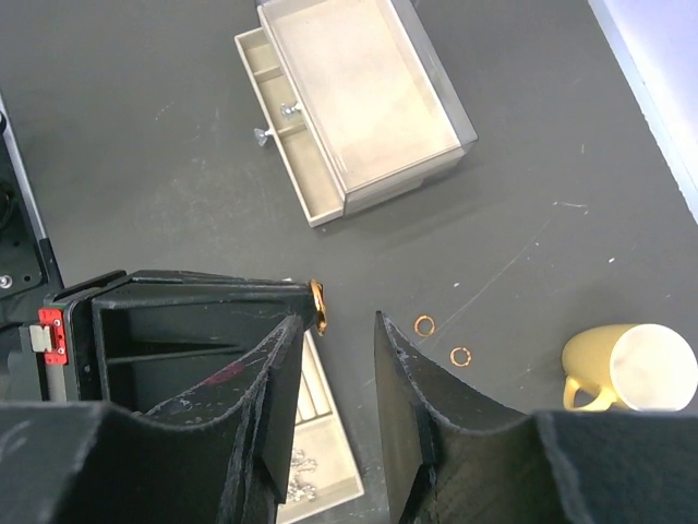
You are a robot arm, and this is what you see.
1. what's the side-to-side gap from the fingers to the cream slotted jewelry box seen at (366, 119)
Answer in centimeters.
About 2.4 cm to the right, I think.
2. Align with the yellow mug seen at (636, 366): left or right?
Right.
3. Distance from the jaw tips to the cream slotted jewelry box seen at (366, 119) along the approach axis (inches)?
Roughly 12.9 in.
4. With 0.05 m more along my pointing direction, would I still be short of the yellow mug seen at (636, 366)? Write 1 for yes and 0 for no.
1
